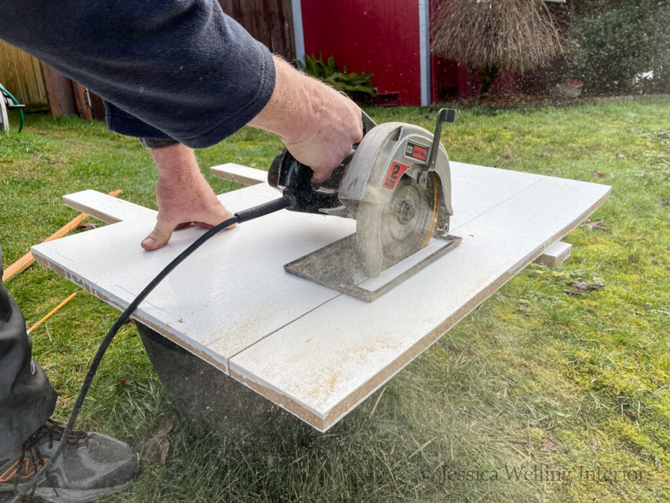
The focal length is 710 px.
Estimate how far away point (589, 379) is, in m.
1.180
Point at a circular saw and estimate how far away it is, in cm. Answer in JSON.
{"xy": [377, 202], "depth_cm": 88.5}
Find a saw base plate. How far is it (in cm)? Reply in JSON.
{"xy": [350, 268], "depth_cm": 96.4}
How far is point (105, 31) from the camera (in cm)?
65.1
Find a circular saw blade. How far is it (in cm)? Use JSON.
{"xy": [396, 224], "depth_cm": 96.6}
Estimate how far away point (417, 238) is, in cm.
101.3
